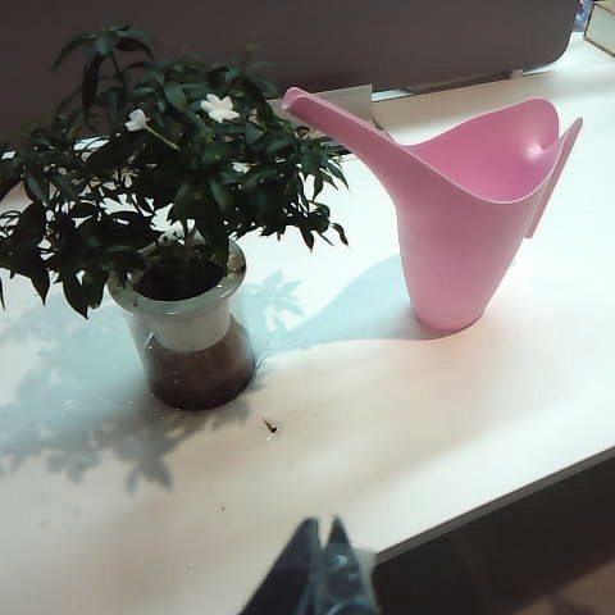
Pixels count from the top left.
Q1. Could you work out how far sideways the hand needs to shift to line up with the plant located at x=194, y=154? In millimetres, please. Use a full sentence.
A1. Compared with the fingertips, the plant located at x=194, y=154 sits off to the side by 106 mm to the left.

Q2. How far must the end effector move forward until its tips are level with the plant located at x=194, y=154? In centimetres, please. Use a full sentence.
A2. Moving straight along its axis, the tool tip reaches the level of the plant located at x=194, y=154 after 29 cm.

